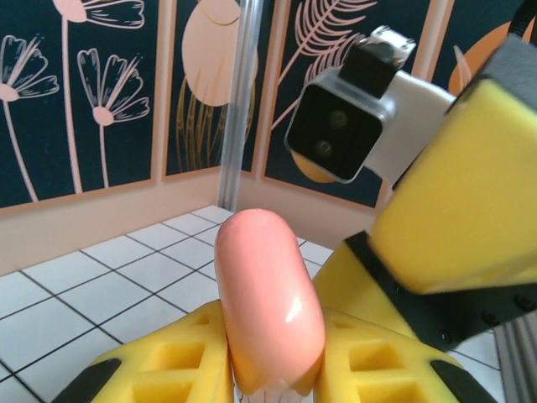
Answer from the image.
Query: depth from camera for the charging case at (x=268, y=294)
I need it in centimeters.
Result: 6.5 cm or so.
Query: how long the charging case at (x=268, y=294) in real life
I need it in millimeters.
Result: Maybe 39 mm.
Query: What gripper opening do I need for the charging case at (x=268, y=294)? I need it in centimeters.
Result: 2.0 cm or so.
